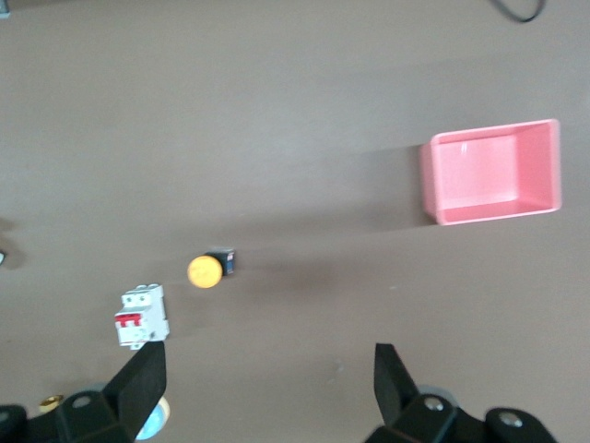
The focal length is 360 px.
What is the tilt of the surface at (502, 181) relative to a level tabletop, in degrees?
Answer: Around 1 deg
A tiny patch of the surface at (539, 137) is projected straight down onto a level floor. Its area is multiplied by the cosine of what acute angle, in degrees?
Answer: Around 85 deg
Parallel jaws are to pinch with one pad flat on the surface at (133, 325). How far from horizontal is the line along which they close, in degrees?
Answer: Around 74 deg
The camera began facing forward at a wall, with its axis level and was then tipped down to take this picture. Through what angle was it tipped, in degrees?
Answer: Around 83 deg
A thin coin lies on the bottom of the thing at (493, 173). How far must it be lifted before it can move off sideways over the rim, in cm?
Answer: Around 6.6 centimetres
